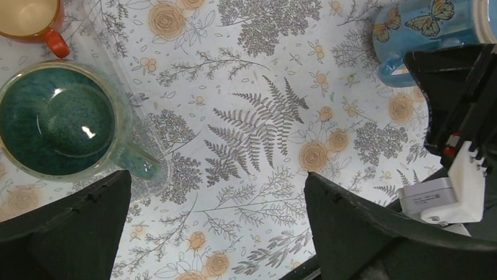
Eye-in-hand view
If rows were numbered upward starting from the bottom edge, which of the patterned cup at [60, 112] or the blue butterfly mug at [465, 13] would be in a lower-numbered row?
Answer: the patterned cup
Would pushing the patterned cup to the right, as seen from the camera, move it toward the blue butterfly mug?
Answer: yes
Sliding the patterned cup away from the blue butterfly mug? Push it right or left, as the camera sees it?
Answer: left
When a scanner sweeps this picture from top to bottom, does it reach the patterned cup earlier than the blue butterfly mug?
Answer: no
